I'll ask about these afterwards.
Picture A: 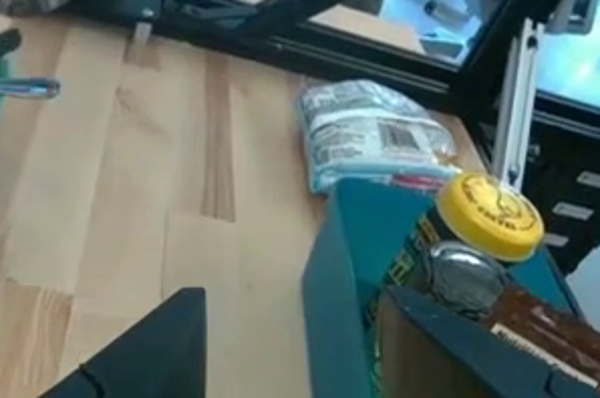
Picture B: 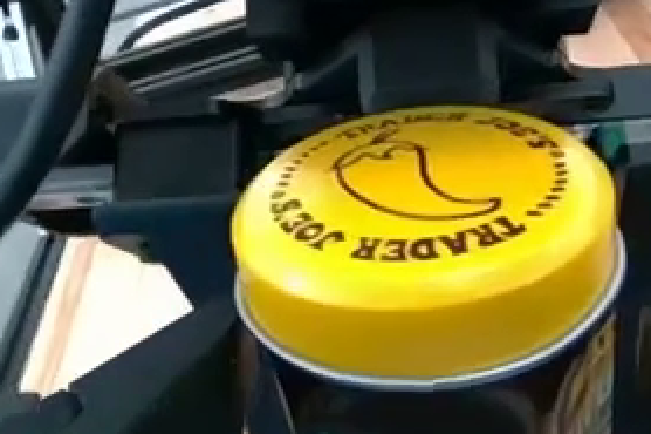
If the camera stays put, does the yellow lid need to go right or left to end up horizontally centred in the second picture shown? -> left
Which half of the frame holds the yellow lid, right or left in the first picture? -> right
